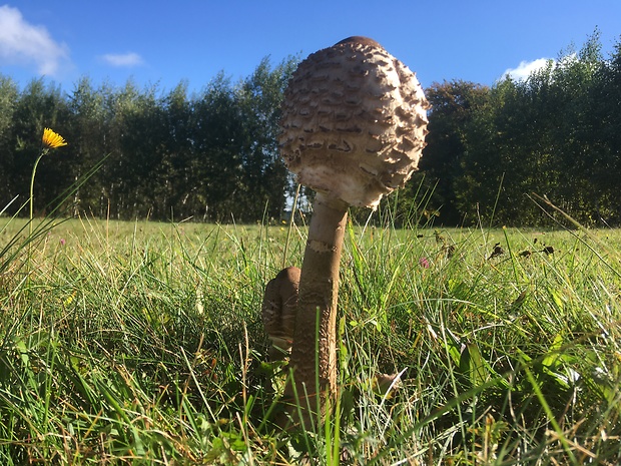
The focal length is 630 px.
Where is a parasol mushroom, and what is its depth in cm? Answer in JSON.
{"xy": [343, 169], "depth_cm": 28.3}
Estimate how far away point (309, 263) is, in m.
0.309
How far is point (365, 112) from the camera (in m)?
0.272
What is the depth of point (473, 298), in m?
0.399
